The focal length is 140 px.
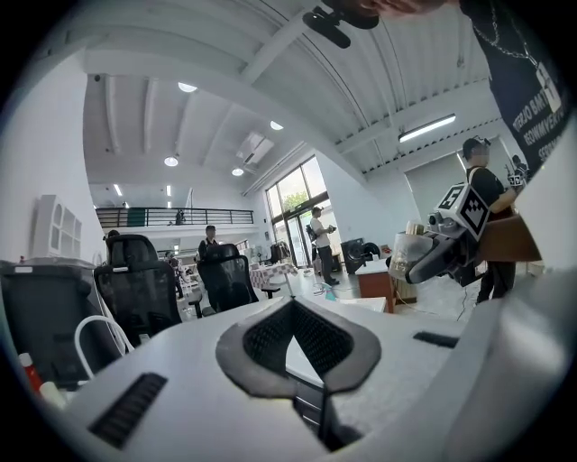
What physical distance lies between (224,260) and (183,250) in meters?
6.269

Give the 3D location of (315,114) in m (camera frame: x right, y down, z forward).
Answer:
(0.355, -1.579, 1.516)

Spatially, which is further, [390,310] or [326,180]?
[326,180]

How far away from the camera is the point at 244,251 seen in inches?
263.91

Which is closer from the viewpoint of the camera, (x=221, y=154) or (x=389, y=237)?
(x=389, y=237)

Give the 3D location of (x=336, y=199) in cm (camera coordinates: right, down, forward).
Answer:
(161.3, -100.9, 441.6)

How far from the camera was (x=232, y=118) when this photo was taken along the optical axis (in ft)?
12.527

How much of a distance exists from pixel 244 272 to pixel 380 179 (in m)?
4.228

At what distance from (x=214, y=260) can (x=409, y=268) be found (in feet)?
4.775

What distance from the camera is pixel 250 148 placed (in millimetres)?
4579

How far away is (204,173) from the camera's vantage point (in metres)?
6.085

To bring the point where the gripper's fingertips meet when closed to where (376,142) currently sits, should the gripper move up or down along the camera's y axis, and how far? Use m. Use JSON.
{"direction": "up", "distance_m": 1.850}

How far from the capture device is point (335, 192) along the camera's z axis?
4411 millimetres

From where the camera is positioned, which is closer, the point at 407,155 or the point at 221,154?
the point at 407,155

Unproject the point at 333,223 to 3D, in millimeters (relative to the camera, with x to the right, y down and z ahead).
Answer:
(1595, -228, 4796)

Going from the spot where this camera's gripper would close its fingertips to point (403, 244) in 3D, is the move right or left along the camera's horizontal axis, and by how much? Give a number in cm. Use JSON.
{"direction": "right", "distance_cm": 17.1}

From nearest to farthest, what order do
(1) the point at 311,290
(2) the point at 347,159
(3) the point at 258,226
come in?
(2) the point at 347,159, (1) the point at 311,290, (3) the point at 258,226

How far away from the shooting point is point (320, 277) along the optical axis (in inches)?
154.14

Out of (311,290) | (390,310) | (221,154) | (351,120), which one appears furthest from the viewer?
(221,154)

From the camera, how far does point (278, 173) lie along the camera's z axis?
6.054 m

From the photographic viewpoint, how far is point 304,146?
4829 mm

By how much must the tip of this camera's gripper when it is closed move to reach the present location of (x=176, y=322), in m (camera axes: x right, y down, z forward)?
(-0.638, 0.467, 0.431)

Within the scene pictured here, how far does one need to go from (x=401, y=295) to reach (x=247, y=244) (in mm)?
6846

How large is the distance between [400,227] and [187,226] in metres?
7.635

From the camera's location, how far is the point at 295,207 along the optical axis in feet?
19.371

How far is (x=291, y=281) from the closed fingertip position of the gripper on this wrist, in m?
4.187

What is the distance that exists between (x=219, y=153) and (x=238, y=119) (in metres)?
2.055
